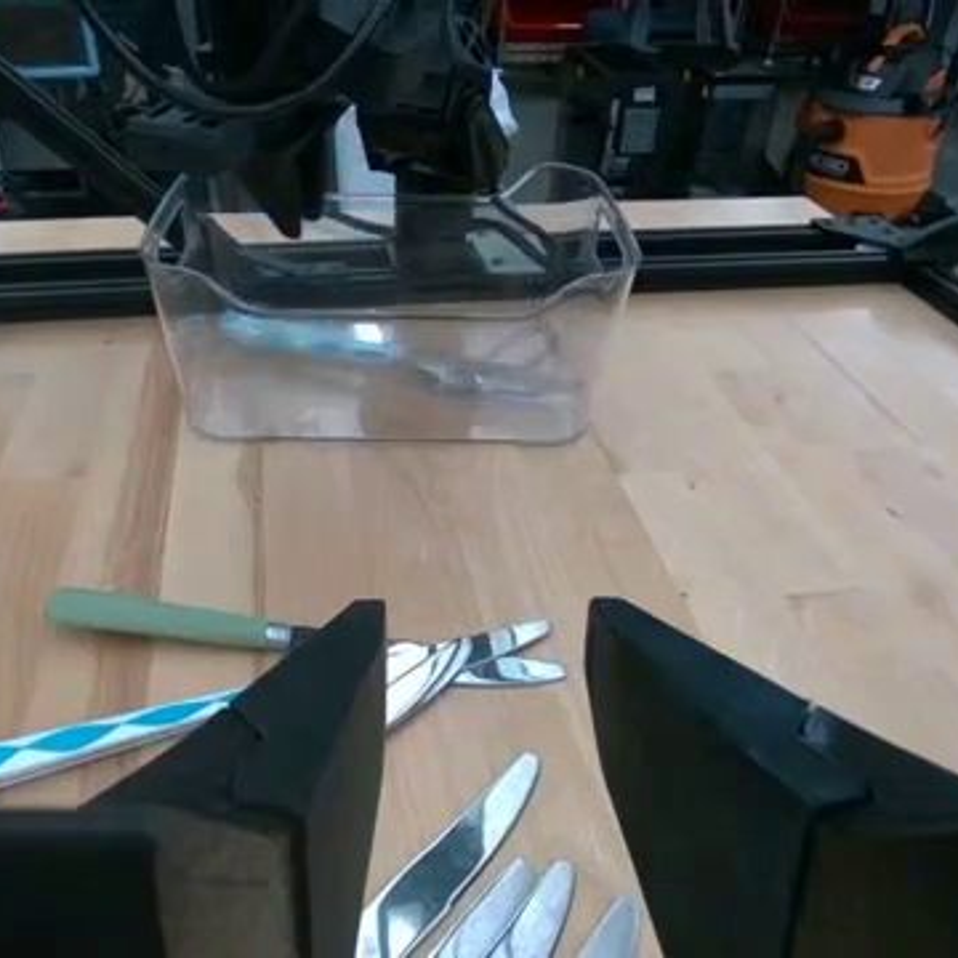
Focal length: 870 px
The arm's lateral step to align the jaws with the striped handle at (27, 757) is 144 mm to the left.
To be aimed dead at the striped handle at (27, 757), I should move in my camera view down.
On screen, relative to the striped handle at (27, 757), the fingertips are higher.
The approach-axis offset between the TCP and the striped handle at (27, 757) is 157 mm.
